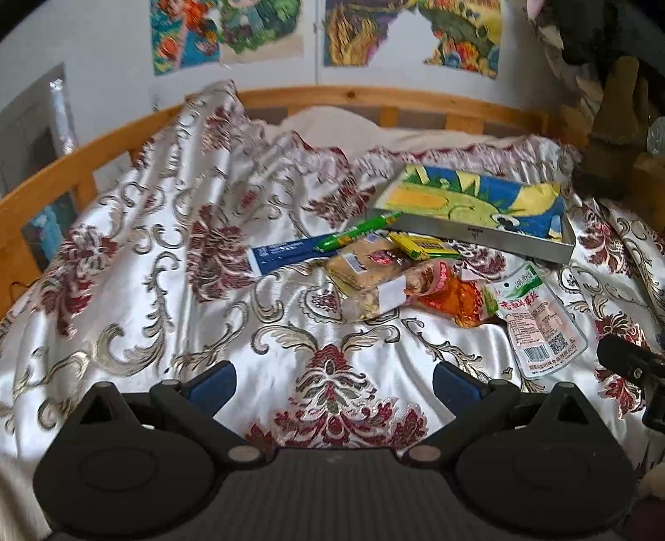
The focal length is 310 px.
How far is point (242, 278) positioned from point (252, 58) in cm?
75.0

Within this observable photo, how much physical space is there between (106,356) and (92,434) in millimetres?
215

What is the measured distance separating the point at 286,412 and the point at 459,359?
179mm

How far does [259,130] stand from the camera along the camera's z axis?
2.204ft

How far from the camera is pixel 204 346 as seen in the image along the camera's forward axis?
11.29 inches

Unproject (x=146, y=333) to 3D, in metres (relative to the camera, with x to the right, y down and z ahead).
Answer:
(-0.181, 0.042, 0.255)

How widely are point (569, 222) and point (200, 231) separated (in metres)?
0.580

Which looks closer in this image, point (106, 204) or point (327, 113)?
point (106, 204)

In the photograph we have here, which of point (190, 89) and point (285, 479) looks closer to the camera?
point (285, 479)

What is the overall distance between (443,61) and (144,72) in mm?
955

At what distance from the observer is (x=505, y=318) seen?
0.325 meters

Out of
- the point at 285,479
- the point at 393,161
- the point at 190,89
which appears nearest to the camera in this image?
the point at 285,479

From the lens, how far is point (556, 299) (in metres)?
0.306

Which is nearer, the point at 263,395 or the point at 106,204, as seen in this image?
the point at 263,395

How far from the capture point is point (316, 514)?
1.68 inches

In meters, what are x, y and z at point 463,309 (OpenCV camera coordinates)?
(0.155, 0.024, 0.350)

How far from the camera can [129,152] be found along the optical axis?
49.0cm

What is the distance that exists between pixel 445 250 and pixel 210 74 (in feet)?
2.847

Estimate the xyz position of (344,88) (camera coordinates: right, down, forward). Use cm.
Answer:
(2.6, -54.9, 71.4)

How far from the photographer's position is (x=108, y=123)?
0.795 metres

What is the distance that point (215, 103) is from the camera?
561 mm

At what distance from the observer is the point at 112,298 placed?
255 mm

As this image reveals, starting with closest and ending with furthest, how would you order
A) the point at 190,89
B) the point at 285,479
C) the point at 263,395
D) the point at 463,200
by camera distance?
the point at 285,479 → the point at 263,395 → the point at 463,200 → the point at 190,89
